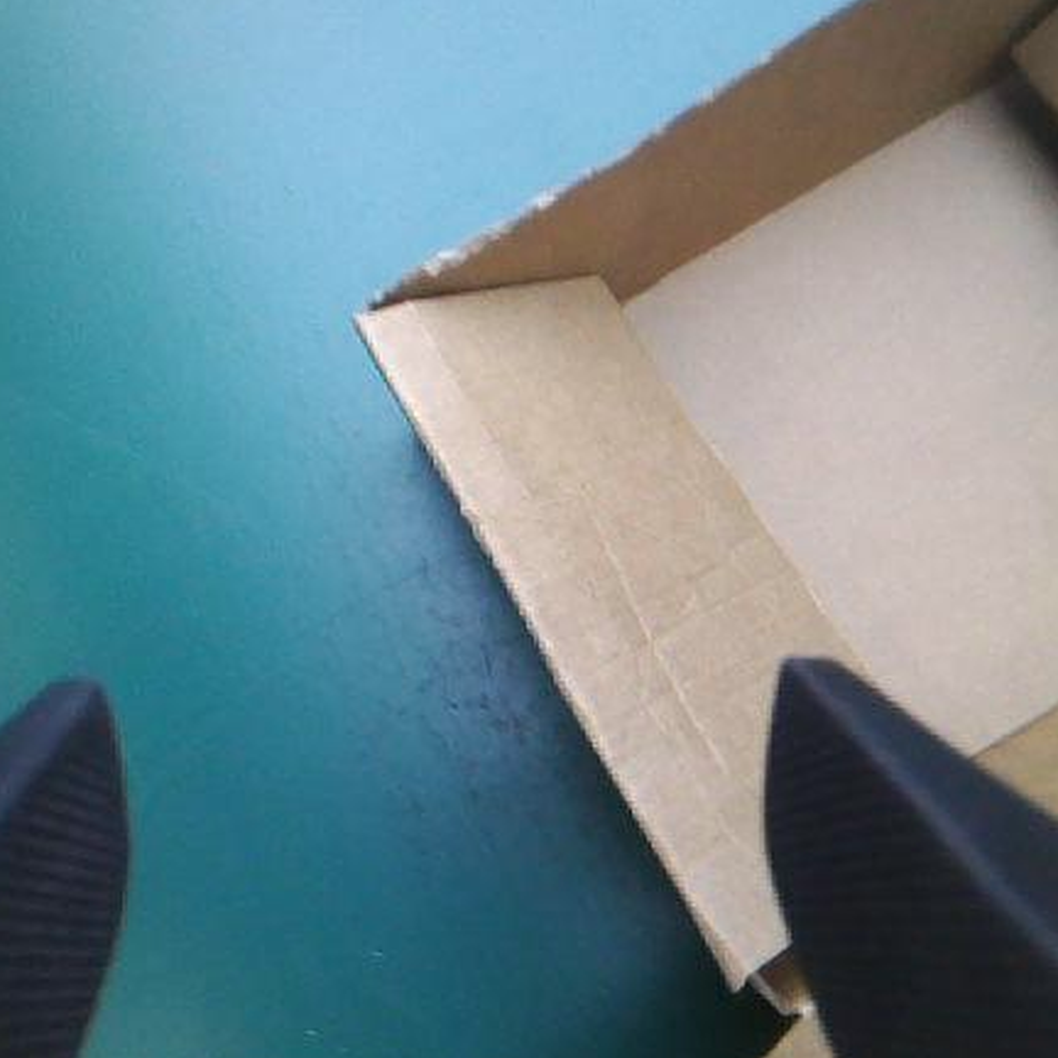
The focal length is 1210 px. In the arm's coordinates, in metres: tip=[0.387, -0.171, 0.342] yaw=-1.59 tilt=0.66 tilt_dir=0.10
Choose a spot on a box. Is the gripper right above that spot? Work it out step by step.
Box: pixel (846, 375)
Where the gripper would land: (521, 784)
Error right in the image ≈ 0.110 m
Error up in the image ≈ 0.124 m
Image right, in the arm's axes = (cos(yaw), sin(yaw)) = (cos(-1.59), sin(-1.59)) = (-0.019, -1.000)
Image up, in the arm's axes = (-sin(yaw), cos(yaw)) = (1.000, -0.019)
Move = error right × image right + error up × image up = 0.110 × (-0.019, -1.000) + 0.124 × (1.000, -0.019) = (0.122, -0.112) m
Goal = tip + move = (0.387, -0.171) + (0.122, -0.112) = (0.509, -0.283) m
Distance to move = √(0.122² + (-0.112)²) = 0.166 m
Lined up (within 0.02 m)? 0.166 ≥ 0.02, so no
